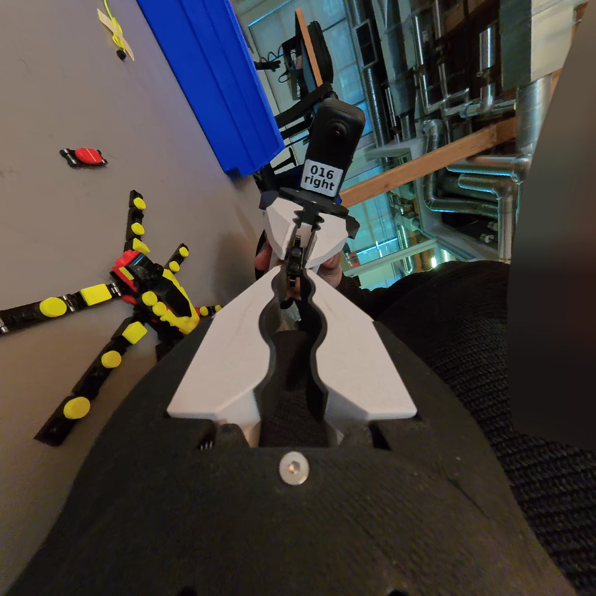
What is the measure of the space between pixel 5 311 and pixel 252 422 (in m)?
0.100

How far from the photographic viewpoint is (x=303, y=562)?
3.9 centimetres

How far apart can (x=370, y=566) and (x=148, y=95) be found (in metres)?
0.372

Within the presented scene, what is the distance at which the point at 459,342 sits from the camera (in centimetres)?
20.6

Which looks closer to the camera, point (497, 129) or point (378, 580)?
point (378, 580)

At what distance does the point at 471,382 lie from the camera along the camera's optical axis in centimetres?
17.5

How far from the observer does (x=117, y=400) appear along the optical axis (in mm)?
121

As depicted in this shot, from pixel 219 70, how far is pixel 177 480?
46.0 cm

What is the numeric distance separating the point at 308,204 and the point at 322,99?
1568 mm

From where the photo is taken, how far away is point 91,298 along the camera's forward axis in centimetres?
11.7

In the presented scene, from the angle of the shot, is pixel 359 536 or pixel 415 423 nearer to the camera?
pixel 359 536

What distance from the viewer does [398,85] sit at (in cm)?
423.4

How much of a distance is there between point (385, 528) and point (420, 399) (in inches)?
1.31

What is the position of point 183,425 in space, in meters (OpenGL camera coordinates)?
(-0.028, -0.031, -0.062)

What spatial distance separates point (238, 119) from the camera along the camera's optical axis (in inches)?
14.56

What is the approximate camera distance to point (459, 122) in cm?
332.0

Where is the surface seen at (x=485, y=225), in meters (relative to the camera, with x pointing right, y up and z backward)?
(2.499, 0.960, -3.325)

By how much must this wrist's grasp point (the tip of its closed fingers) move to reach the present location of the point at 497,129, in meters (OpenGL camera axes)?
(1.955, 1.639, -2.298)

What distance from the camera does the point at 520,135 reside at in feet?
7.062

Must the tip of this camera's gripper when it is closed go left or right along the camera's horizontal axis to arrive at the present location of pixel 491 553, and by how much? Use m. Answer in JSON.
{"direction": "right", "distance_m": 0.031}

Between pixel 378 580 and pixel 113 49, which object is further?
pixel 113 49

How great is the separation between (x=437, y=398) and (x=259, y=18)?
286.51 inches

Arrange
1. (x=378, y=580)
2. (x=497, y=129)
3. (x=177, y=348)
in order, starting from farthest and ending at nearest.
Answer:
1. (x=497, y=129)
2. (x=177, y=348)
3. (x=378, y=580)

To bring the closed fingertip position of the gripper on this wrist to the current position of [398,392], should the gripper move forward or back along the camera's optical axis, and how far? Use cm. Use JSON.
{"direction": "back", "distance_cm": 8.3}

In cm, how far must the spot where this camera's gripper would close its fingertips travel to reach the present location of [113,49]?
27.7

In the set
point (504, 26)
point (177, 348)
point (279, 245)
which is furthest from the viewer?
point (504, 26)

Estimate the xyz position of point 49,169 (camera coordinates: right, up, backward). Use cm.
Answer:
(-12.9, 6.7, -13.0)
